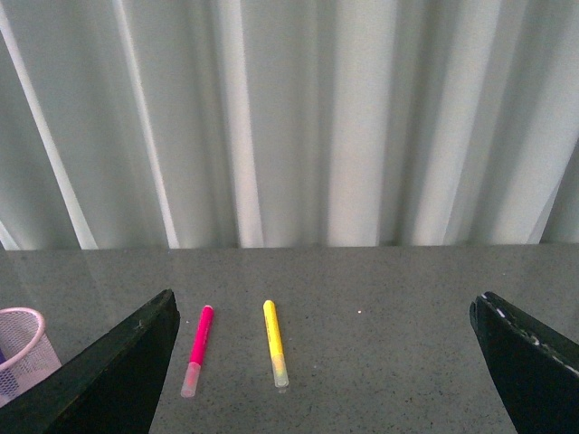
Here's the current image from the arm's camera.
distance between the point at (405, 305) and the point at (35, 38) (mm): 627
farther one between the point at (194, 268) and the point at (405, 305): point at (194, 268)
depth of the point at (339, 142) (mm): 566
